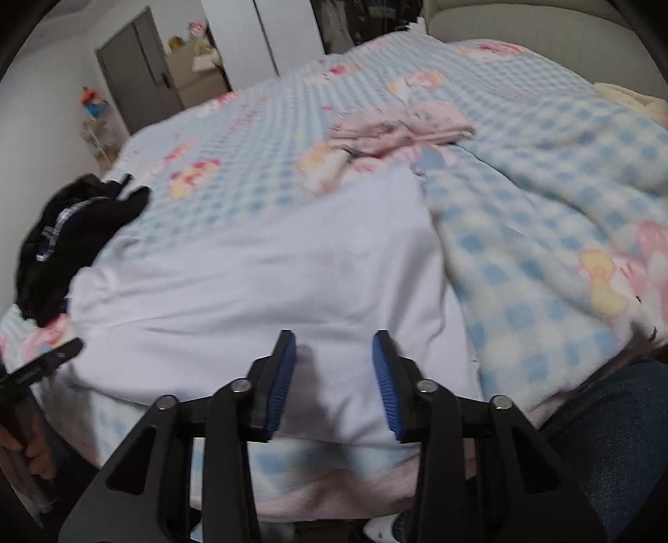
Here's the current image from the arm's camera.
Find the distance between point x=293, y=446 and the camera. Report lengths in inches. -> 4.2 in from the camera.
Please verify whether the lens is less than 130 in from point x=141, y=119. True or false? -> True
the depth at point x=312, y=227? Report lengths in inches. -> It's about 7.0 in away.
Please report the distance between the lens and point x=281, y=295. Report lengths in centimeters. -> About 14.6 cm.
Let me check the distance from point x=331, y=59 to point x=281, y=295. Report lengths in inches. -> They're about 39.3 in apart.
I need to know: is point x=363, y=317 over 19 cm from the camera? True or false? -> False
